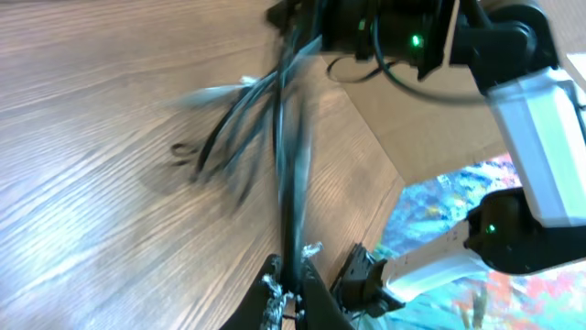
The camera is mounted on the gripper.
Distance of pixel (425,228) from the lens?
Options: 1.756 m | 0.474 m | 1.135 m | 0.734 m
1.135 m
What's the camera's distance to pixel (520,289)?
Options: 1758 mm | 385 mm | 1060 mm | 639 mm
1060 mm
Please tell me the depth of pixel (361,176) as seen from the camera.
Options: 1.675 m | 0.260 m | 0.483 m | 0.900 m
0.900 m
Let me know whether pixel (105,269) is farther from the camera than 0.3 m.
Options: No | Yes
Yes
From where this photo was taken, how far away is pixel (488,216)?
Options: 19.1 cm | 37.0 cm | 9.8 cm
37.0 cm
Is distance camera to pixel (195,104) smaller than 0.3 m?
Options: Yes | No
No
